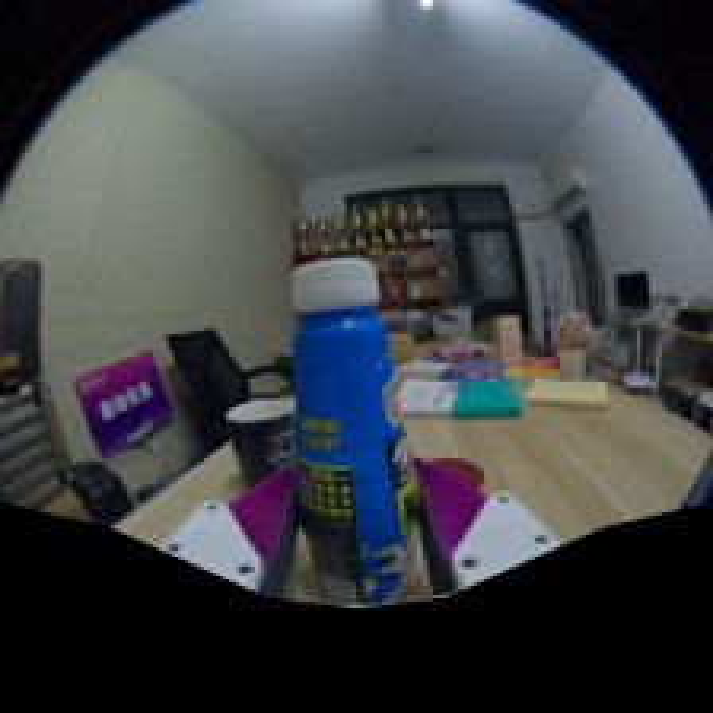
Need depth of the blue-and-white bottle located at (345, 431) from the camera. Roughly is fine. By my estimate, the blue-and-white bottle located at (345, 431) is 101mm from the camera.
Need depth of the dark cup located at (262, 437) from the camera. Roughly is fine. By my estimate, the dark cup located at (262, 437) is 263mm from the camera.
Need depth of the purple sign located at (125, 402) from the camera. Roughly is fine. By my estimate, the purple sign located at (125, 402) is 1065mm from the camera.
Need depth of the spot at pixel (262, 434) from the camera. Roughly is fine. By my estimate, the spot at pixel (262, 434) is 263mm from the camera.
